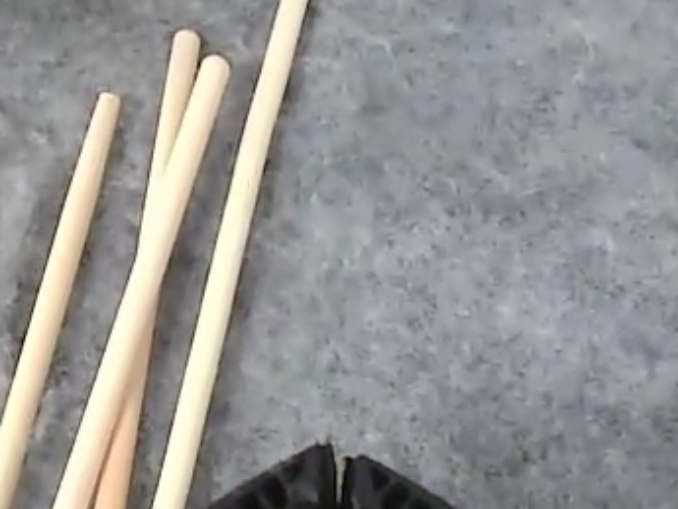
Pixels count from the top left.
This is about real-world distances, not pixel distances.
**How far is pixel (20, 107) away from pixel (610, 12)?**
Approx. 127 millimetres.

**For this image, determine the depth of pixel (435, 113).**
Approx. 183 millimetres.

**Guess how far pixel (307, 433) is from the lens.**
Approx. 165 millimetres.

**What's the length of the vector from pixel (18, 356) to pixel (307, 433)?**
Approx. 61 millimetres.

